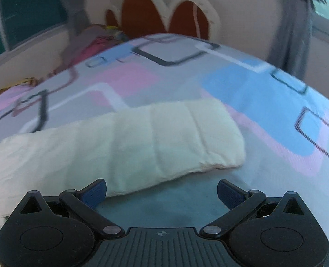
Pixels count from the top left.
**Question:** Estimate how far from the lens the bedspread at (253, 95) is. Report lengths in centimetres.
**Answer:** Its depth is about 31.2 centimetres.

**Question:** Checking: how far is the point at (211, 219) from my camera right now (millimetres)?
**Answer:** About 159 millimetres from the camera.

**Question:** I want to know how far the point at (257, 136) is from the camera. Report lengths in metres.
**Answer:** Estimated at 0.236 metres.

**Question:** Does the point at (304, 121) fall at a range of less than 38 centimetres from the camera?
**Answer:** Yes.

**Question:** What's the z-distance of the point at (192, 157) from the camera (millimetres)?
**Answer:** Roughly 206 millimetres from the viewpoint.

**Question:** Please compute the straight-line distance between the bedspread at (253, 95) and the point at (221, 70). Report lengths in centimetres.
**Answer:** Approximately 12.2 centimetres.

